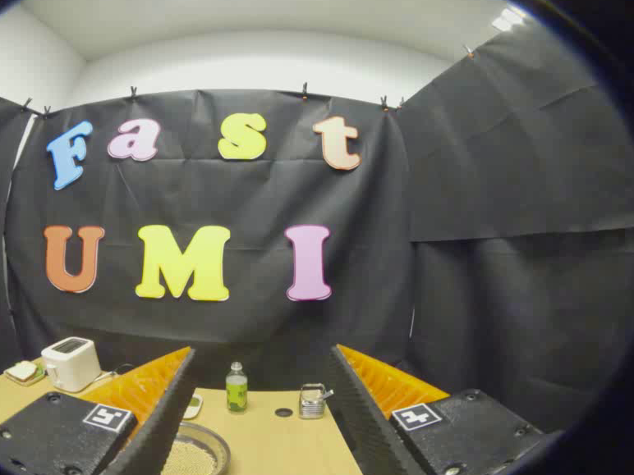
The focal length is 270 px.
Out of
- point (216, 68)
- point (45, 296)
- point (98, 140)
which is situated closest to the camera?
point (45, 296)

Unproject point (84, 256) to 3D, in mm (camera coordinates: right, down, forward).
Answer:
(-861, 71, 696)

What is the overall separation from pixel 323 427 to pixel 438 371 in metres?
0.48

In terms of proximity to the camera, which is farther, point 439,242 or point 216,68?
point 216,68

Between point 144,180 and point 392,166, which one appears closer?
point 144,180

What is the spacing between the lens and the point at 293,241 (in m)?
0.95

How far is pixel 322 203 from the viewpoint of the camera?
39.69 inches

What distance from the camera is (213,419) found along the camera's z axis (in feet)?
1.73

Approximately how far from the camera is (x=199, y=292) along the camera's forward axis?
84.1 centimetres

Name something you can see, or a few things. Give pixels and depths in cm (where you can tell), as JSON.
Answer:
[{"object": "plate", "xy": [23, 372]}, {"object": "green-labelled bottle", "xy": [236, 387], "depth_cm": 57.3}, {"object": "white toaster", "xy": [70, 363], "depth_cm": 41.8}, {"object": "pot", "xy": [190, 461]}, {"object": "small metal container", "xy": [312, 400], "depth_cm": 60.9}]

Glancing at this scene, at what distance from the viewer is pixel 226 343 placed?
82.9 cm

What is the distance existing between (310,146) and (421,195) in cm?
51.3

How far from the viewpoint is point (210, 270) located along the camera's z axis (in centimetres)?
86.7

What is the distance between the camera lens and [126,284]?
29.67 inches

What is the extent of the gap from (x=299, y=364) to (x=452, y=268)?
2.268 ft

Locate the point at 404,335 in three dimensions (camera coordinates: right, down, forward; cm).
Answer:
(38.9, 45.5, 99.7)

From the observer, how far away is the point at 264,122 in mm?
1017

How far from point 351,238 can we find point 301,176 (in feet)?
1.08
